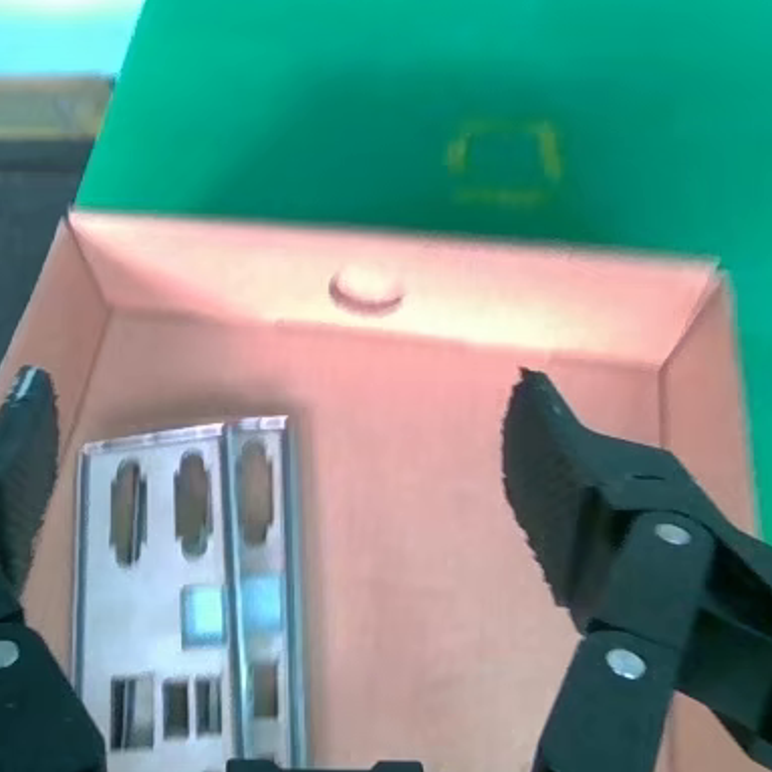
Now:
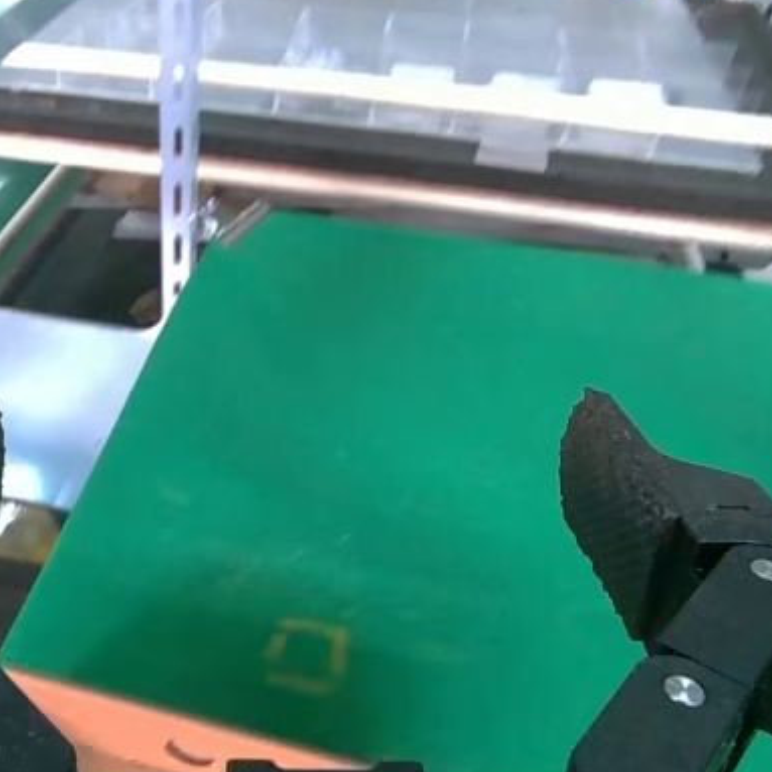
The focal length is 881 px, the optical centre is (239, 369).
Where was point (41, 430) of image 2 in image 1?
[74, 0]
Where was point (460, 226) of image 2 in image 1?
out of view
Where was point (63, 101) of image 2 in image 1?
out of view
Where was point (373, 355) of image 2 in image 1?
out of view
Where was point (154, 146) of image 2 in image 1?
out of view
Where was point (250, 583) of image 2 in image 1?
[402, 82]
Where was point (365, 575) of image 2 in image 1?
[567, 46]
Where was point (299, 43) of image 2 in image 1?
out of view
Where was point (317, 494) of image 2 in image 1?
out of view
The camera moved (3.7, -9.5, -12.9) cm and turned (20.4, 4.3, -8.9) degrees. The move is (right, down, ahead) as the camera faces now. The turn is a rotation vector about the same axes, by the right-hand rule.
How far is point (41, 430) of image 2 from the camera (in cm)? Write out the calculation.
Match in image 1: (74, 0)
Lens distortion: small
Corrected for the turn = (74, 0) rotated by (-20.4, -4.3, 8.9) degrees = (53, 306)
Disparity in y = 306 - 430 = -124 px
Pixels from centre = 306 - 369 = -63 px
Depth = (focal length * move down - pixels from centre * move ahead) / disparity = (881 * (-9.5) - (-63) * (-12.9)) / (-124) = (-8369.5 - 812.7) / (-124) = -9182.2 / (-124) = 74.1 cm
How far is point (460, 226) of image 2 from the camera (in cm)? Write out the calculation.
Match in image 1: out of view, so can't triangulate
Depth by eye ~ 98.7 cm
